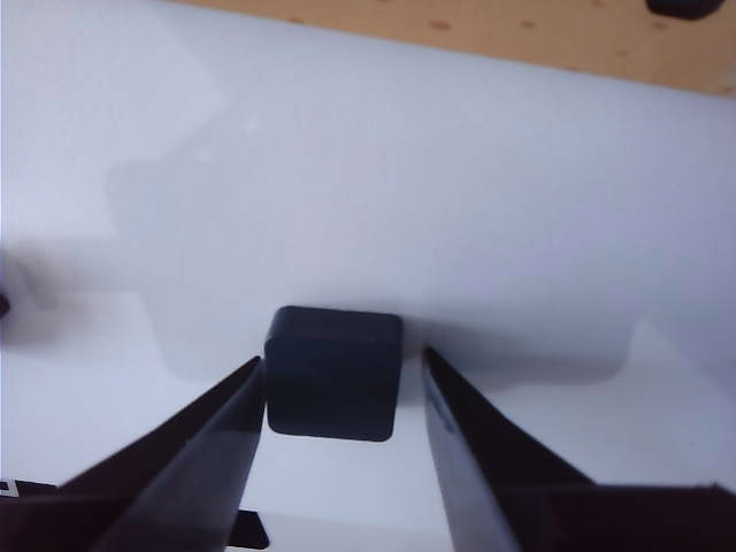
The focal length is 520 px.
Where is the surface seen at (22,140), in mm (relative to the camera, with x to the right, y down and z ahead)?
(-70, -27, 104)

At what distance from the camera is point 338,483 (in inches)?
6.03

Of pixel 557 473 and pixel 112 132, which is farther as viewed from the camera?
pixel 112 132

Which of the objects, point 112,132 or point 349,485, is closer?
point 112,132

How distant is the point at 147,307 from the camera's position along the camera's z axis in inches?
4.85

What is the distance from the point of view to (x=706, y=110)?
0.101 metres

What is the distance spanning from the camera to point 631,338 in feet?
0.413

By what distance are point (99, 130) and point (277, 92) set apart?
3.6 centimetres

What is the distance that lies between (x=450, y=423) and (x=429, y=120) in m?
0.057

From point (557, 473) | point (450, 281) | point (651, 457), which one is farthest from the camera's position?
point (651, 457)

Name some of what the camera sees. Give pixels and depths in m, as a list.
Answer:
- cube [334, 370]: 0.114 m

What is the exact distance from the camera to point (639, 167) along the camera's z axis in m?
0.106

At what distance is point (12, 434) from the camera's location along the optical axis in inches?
5.69

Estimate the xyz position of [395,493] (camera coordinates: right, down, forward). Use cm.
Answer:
(0.6, 6.5, 15.5)

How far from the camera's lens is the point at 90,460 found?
0.492ft

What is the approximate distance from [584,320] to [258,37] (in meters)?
0.093

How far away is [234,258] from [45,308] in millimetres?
48

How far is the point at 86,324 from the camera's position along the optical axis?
4.96 inches
